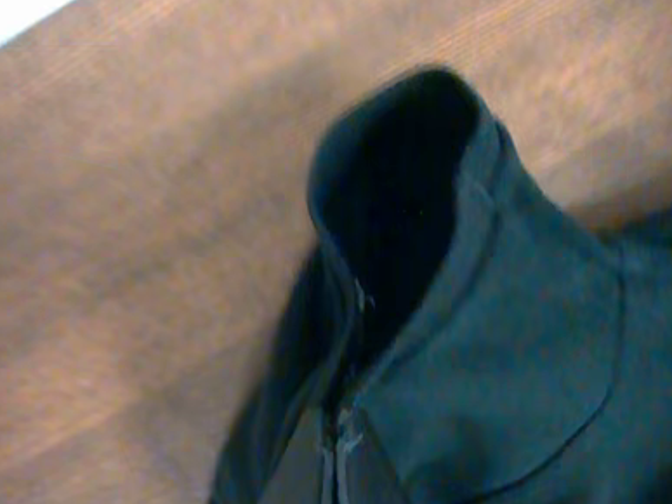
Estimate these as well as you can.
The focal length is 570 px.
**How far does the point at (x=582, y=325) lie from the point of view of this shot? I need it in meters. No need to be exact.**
Estimated at 0.19 m.

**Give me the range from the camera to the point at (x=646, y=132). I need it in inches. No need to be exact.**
Maybe 7 in.

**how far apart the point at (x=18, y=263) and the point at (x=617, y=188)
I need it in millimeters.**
I'd say 221 mm.

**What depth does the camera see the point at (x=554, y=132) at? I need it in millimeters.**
About 193 mm from the camera.

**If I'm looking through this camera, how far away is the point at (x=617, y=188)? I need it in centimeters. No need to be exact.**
19 cm, roughly.

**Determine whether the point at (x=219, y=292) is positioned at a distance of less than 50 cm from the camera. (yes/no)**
Yes

